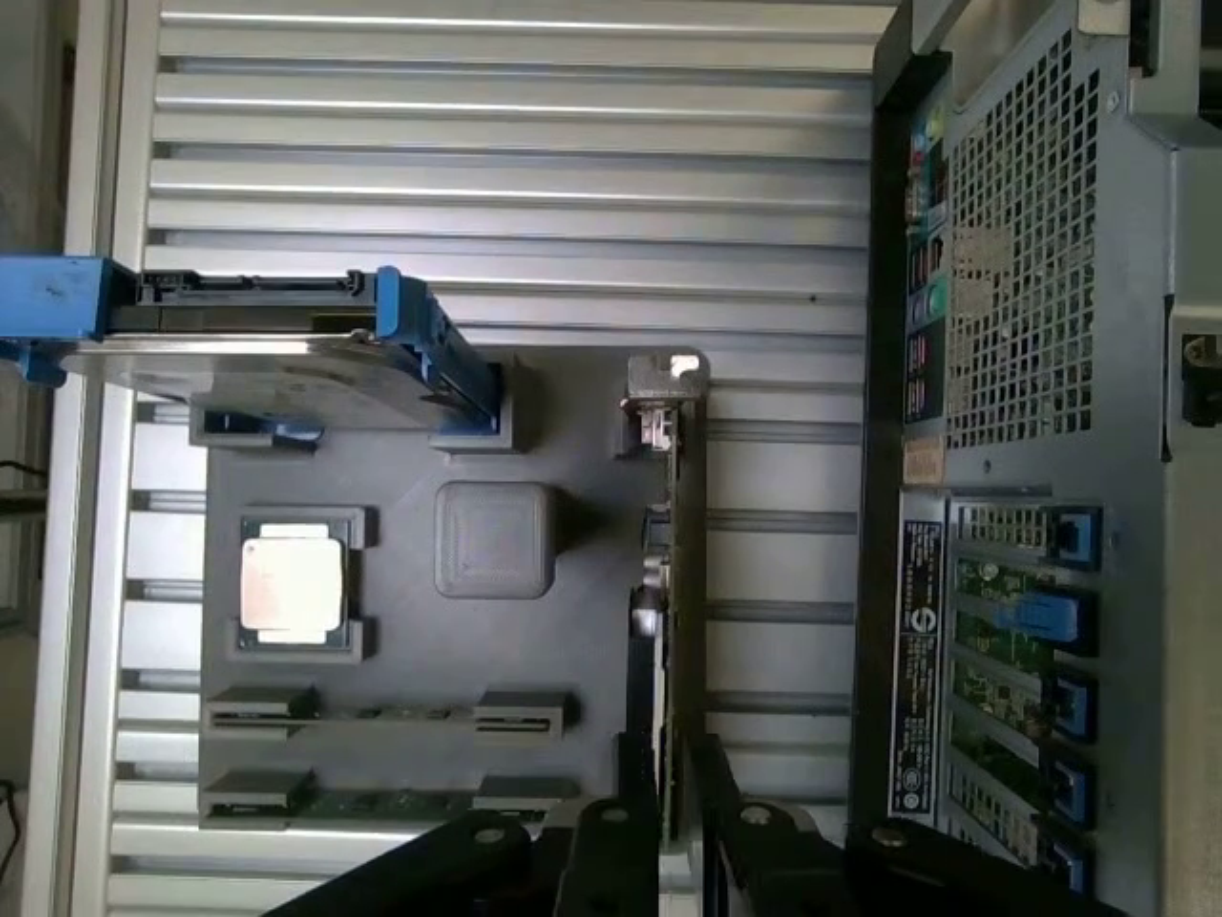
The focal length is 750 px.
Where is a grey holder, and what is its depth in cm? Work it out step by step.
Location: (493, 535)
Endpoints: (434, 540), (556, 540)
Apparent size = 556 − 434 = 122 px
Real size ≈ 2.9 cm
Depth = focal length × real size ÷ apparent size = 750 × 2.9 ÷ 122 = 17.8 cm
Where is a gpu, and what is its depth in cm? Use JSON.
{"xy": [674, 554], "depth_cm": 24.8}
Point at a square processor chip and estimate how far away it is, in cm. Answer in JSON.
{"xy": [293, 583], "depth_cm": 30.2}
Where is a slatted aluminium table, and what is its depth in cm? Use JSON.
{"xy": [518, 172], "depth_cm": 33.2}
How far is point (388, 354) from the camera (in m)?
0.188
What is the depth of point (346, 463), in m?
0.320
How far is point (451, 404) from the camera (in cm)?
24.9
